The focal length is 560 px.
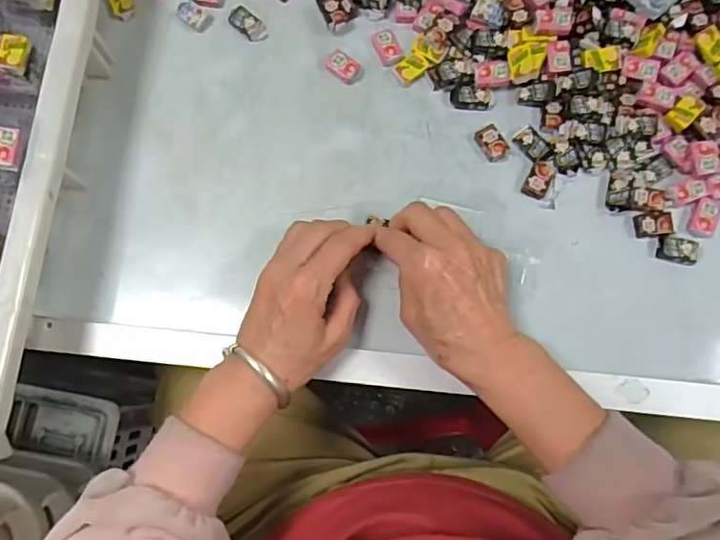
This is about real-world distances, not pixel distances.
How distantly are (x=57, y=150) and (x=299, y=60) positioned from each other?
0.196 metres

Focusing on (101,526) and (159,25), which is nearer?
(101,526)

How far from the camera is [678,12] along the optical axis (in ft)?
1.368

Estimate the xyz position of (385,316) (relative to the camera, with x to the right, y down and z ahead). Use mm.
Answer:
(18, 34, 406)

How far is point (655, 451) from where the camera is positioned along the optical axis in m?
0.318

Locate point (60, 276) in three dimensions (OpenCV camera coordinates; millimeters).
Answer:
(-230, 5, 416)

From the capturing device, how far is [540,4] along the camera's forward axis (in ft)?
1.396

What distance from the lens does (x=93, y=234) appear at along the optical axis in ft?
1.385

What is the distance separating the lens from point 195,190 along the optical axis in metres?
0.428

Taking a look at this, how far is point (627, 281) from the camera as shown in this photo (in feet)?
1.355

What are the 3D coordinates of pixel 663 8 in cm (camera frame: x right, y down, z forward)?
(22.0, -19.0, 41.3)

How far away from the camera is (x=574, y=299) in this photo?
0.412 metres

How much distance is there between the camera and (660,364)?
40.2 cm

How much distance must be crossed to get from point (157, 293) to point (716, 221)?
0.412m

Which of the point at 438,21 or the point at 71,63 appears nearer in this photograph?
the point at 71,63

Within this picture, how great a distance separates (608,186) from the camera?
421 millimetres

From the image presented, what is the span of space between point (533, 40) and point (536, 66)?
2.4 cm

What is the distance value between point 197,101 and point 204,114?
0.012 metres

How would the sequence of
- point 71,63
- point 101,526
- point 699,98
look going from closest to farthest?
point 101,526
point 71,63
point 699,98

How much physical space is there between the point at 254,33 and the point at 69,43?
13.9 centimetres

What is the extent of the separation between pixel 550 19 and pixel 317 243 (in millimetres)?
247

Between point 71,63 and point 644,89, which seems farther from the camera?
point 644,89

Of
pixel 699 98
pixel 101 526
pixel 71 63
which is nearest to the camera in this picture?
pixel 101 526
